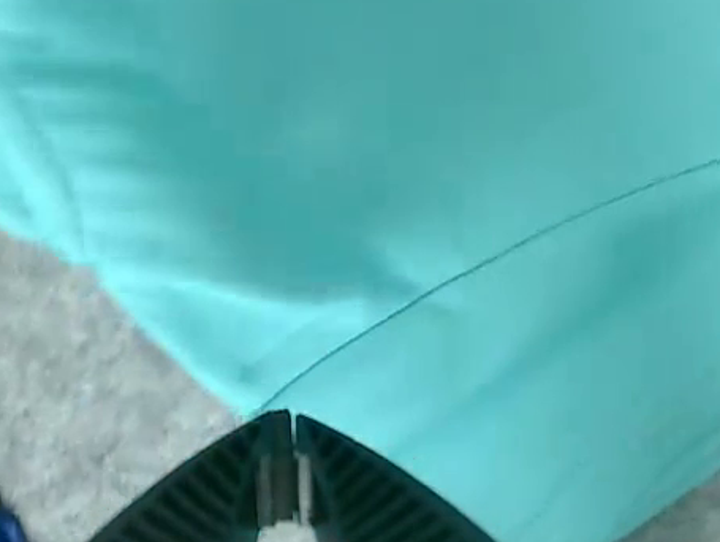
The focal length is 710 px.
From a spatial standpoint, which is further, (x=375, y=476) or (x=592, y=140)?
(x=592, y=140)

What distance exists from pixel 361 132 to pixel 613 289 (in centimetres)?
7.0

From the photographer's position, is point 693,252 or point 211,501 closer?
point 211,501

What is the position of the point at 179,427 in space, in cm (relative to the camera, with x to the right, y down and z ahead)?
(-4.5, 3.9, 17.6)

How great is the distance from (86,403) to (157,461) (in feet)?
0.077

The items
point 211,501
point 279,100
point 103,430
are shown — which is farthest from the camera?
point 103,430

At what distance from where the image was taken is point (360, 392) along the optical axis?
17.5 cm

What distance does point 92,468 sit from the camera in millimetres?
179

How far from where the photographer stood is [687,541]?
195mm

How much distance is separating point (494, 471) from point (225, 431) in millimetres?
70

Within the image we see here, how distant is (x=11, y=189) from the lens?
15.0cm

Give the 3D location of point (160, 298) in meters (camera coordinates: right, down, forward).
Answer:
(-0.045, 0.006, 0.161)

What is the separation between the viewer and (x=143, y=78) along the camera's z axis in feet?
0.490

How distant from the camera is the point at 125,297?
160 millimetres

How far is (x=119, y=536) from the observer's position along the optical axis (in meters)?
0.093

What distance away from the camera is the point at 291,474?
118 mm

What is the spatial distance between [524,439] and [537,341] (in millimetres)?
28

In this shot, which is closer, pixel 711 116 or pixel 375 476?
pixel 375 476

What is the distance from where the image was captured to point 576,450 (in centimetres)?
18.4

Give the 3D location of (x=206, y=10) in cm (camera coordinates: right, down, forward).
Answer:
(-3.1, -5.2, 14.6)

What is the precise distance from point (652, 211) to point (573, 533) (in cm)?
8.9

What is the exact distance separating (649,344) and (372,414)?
0.069 m

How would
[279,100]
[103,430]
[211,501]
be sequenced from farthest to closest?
[103,430], [279,100], [211,501]
